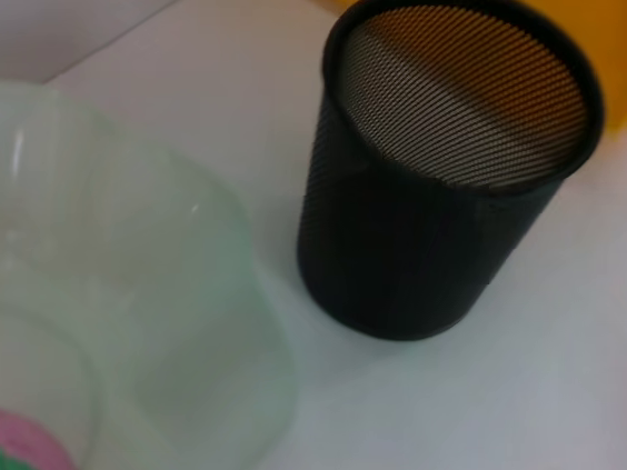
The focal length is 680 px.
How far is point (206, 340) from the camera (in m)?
0.235
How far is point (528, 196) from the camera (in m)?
0.186
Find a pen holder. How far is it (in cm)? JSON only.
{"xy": [445, 201], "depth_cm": 18.6}
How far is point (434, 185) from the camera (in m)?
0.181
